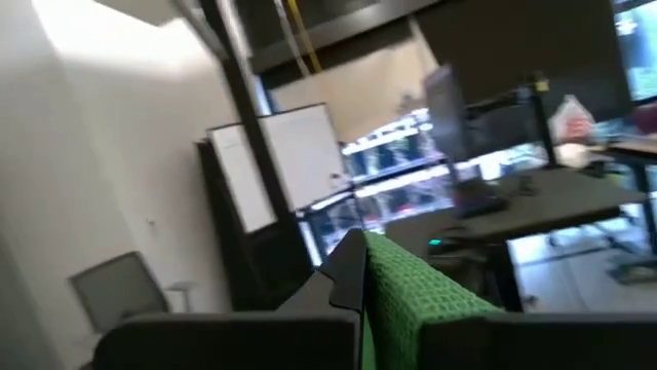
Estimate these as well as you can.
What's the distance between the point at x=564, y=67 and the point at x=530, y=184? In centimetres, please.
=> Best guess: 237.8 centimetres.
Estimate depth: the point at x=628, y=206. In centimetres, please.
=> Roughly 89.4 centimetres.
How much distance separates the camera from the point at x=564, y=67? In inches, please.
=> Roughly 114.9 inches from the viewpoint.
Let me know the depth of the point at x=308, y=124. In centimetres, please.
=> That's 333.4 centimetres.
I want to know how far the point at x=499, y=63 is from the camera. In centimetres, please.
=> About 301.9 centimetres.
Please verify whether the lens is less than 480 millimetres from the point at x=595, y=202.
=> no
